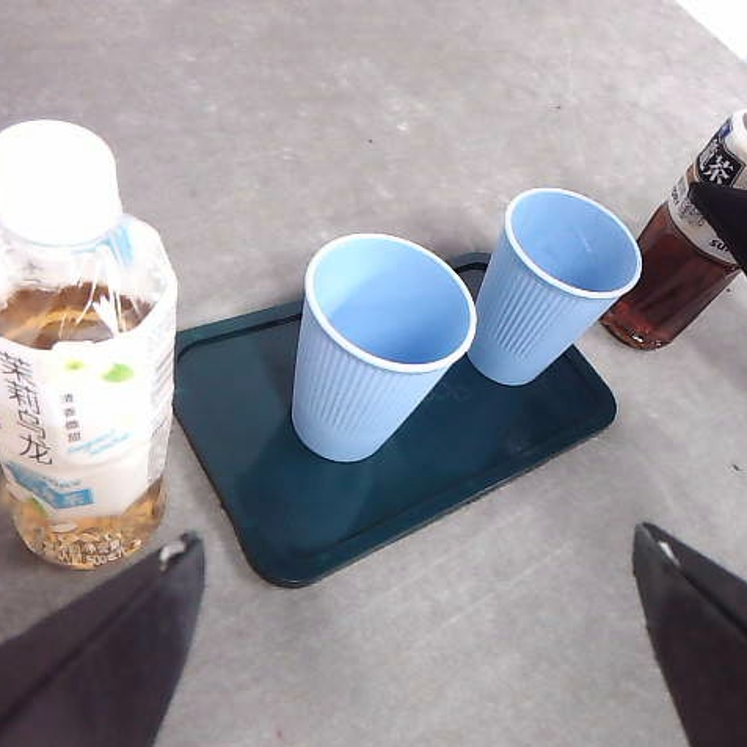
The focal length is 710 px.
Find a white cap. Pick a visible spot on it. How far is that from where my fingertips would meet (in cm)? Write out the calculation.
Where the fingertips would meet: at (427, 548), depth ~ 12.3 cm
White cap: at (52, 171), depth ~ 19.2 cm
Forward = object depth - fingertip depth = 19.2 - 12.3 = 6.9 cm
Right of the fingertips ~ -10.0 cm
Down from the fingertips ~ -8.5 cm
Total distance = sqrt(forward**2 + right**2 + down**2) = sqrt(6.9**2 + (-10.0)**2 + (-8.5)**2) = 14.8 cm
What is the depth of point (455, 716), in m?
0.347
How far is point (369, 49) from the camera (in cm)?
65.9
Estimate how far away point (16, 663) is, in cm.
8.2
